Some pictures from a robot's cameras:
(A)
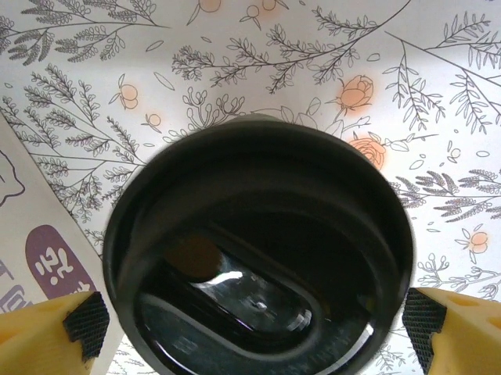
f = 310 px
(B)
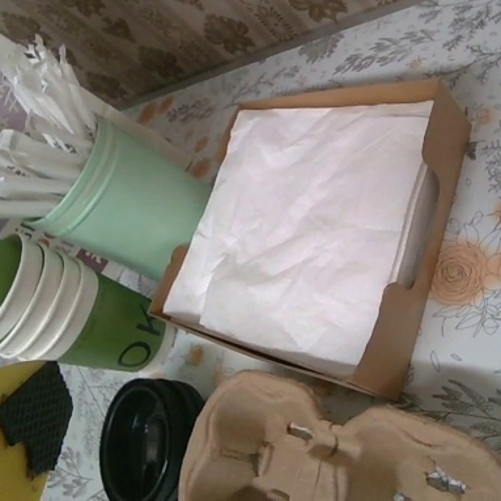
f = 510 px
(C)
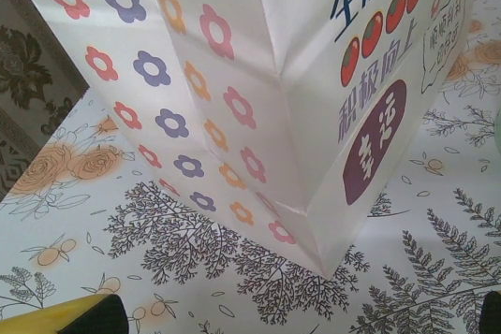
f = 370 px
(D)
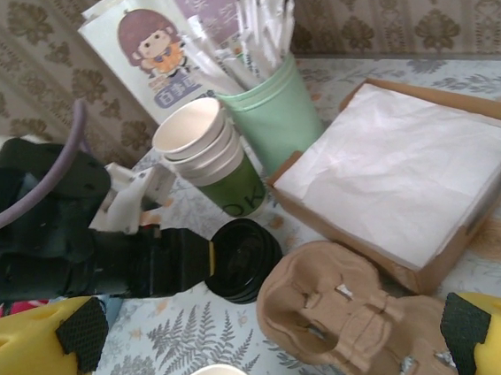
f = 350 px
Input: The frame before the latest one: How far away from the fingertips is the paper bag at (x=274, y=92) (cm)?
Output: about 5.5cm
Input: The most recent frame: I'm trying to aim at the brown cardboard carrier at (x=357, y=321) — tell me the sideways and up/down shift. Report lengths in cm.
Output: 7.1cm to the right, 15.4cm down
